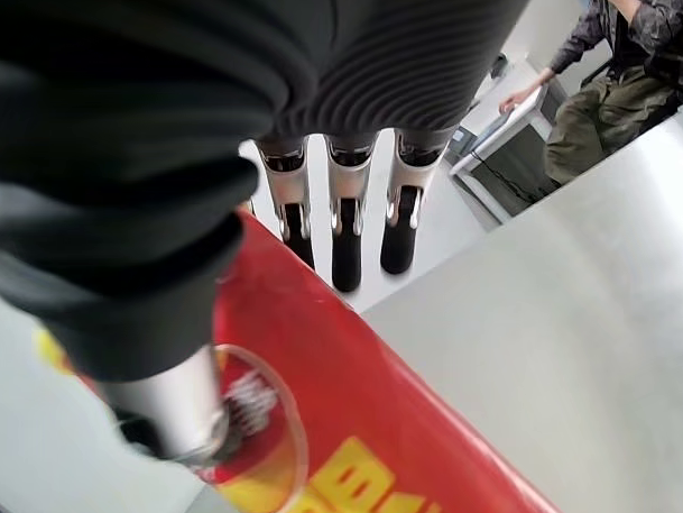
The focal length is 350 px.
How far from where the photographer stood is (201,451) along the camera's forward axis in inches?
3.79

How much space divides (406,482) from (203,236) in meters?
0.10

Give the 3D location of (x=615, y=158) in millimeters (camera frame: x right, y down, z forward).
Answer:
(302, -107, 422)

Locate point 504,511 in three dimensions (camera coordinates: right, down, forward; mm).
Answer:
(48, 76, 106)

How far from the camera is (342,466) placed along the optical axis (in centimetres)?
10.6

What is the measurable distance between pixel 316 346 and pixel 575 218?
37.7 centimetres

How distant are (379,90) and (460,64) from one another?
16mm

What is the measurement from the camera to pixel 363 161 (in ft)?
0.48

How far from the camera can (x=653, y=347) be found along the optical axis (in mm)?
210

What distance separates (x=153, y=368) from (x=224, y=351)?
5.4 cm

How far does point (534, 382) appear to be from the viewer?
25.6 centimetres

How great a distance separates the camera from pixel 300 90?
60mm

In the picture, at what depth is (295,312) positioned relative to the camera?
116 millimetres

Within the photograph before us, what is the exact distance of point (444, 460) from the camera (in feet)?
0.35

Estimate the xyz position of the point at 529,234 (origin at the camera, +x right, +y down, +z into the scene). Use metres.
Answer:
(0.223, -0.025, 0.443)

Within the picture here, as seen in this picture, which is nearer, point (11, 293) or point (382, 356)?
point (11, 293)

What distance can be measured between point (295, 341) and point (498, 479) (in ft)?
0.25

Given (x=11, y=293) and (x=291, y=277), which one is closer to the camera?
(x=11, y=293)

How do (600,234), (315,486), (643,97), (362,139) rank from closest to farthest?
1. (315,486)
2. (362,139)
3. (600,234)
4. (643,97)

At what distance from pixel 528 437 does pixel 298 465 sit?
7.10 inches

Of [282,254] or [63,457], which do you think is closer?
[282,254]

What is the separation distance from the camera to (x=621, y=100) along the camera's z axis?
4.492 feet

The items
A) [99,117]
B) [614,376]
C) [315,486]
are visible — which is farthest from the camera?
[614,376]
